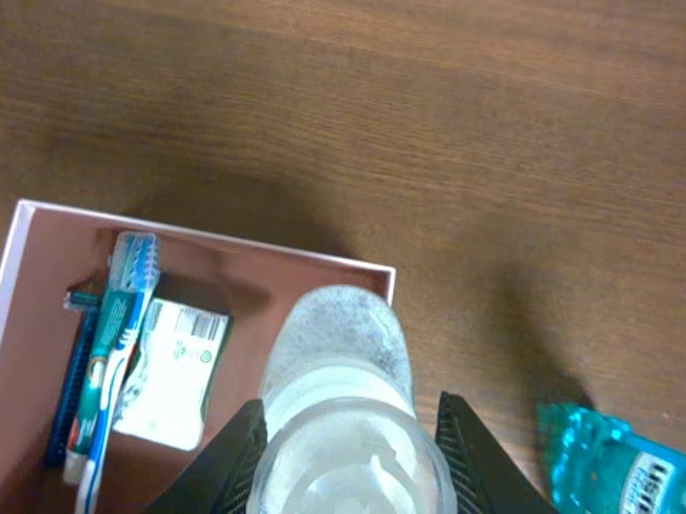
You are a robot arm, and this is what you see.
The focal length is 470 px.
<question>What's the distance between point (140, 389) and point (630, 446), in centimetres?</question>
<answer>It's about 29.0 cm.</answer>
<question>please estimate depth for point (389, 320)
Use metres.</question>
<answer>Roughly 0.144 m.</answer>
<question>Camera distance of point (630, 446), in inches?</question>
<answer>It's roughly 10.5 in from the lens.</answer>
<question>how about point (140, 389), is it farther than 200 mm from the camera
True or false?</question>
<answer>True.</answer>
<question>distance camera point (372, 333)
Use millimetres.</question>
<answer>It's about 136 mm away.</answer>
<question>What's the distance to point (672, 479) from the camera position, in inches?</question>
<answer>About 9.2 in from the camera.</answer>
